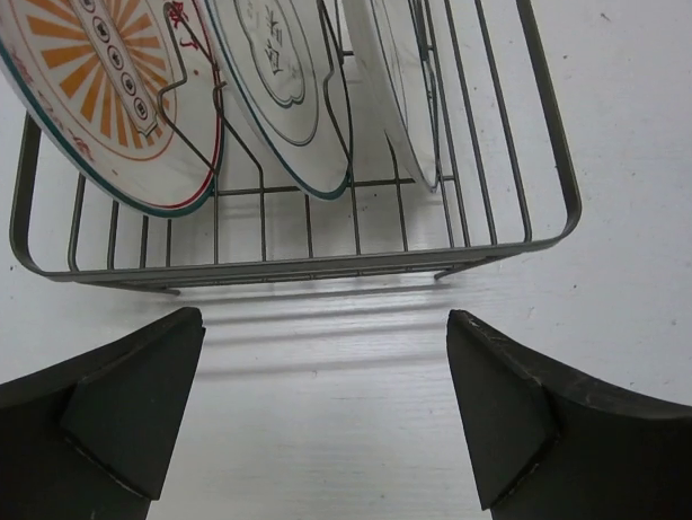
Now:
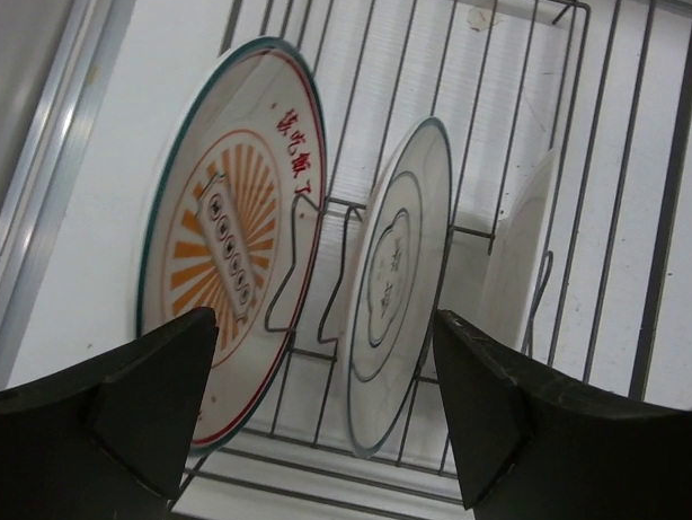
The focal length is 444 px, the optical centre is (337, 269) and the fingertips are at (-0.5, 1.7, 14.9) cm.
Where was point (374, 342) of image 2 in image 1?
[283, 102]
